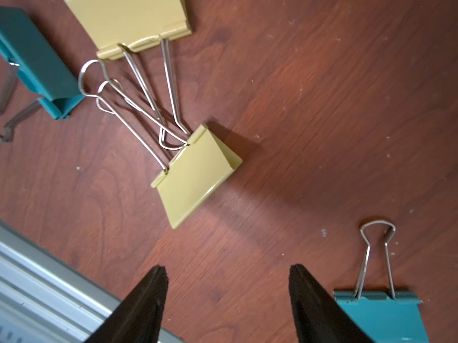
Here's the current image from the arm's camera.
Tell me how the hand must move, in its own frame, to be at the teal clip at column 386, row 316. Answer in a sentence. For the jaws to reach the teal clip at column 386, row 316, they need to travel 10.5 centimeters right, 5.4 centimeters down and 1.3 centimeters forward.
